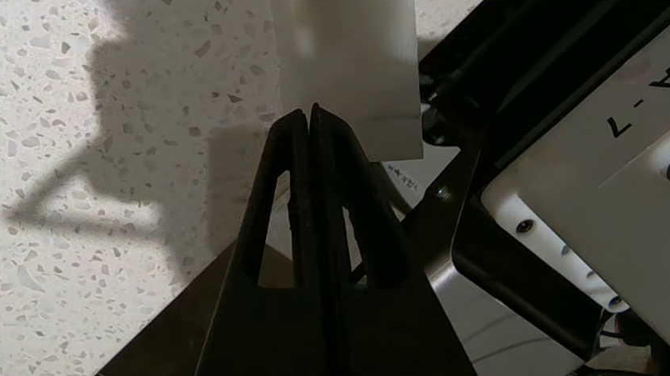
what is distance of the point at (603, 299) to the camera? I'd say 34.5 cm.
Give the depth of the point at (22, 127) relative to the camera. Its depth is about 14.8 cm.
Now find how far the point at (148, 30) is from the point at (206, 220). Somewhere around 6.7 cm.
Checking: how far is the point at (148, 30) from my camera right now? Estimated at 13.9 cm.
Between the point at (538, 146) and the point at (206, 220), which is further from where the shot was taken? The point at (538, 146) is further away.
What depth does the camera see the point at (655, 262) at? Roughly 21.8 cm from the viewpoint.
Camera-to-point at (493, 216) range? Roughly 29.6 cm.
